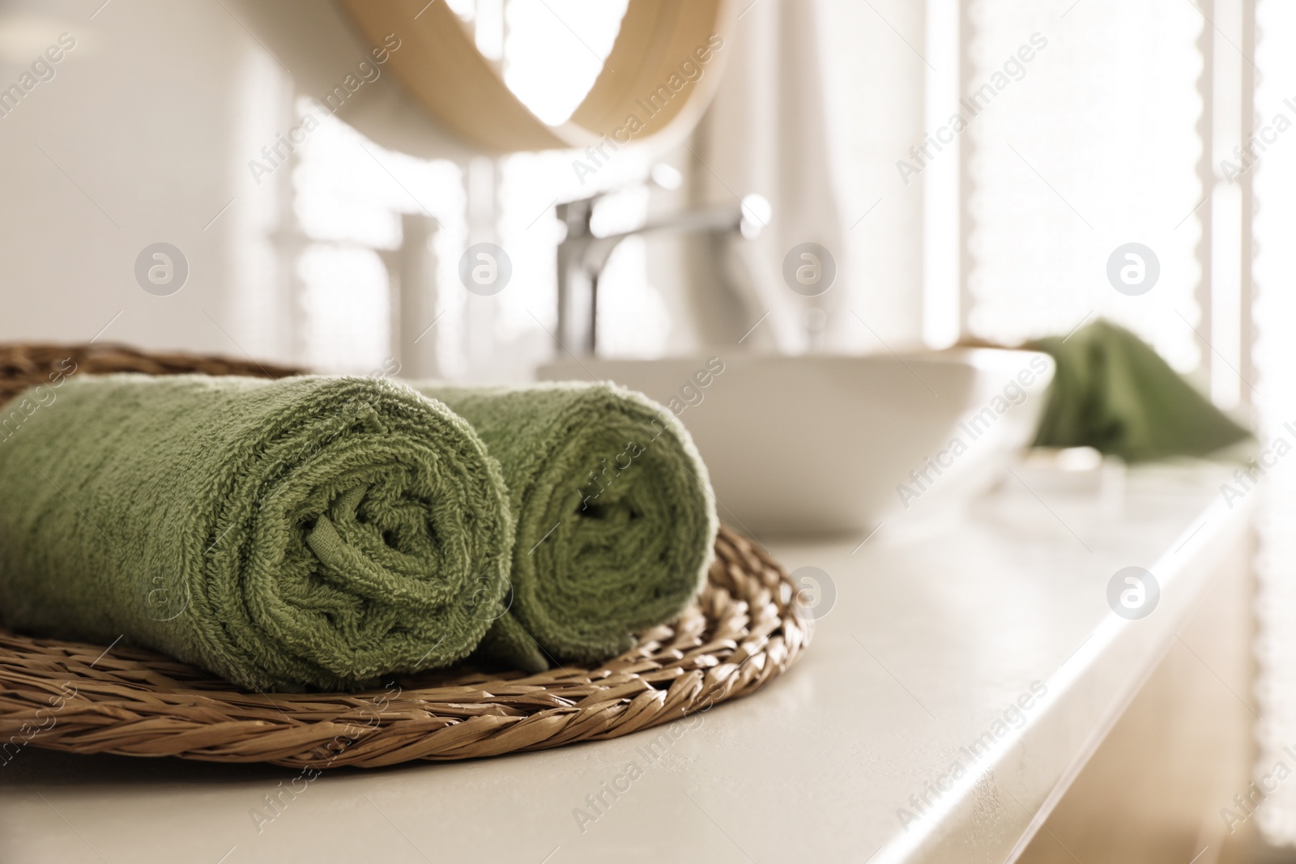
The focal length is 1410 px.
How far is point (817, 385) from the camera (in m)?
0.90
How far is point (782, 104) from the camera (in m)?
1.58
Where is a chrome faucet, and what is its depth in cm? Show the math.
Location: (600, 248)
Edge pixels: (559, 291), (756, 194)
Size in the image = √((756 − 559)² + (291 − 194)²) = 220 px
Actual size ≈ 17.3 cm
Distance from the camera = focal length × actual size / size in the image = 1410 × 17.3 / 220 = 110.9 cm
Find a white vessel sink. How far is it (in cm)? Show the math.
Location: (840, 427)
Edge pixels: (537, 376), (1034, 430)
Size in the image = √((1034 − 537)² + (430 − 376)²) = 500 px
Actual size ≈ 32.9 cm
Distance from the camera = focal length × actual size / size in the image = 1410 × 32.9 / 500 = 92.8 cm
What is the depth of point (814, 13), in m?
1.56
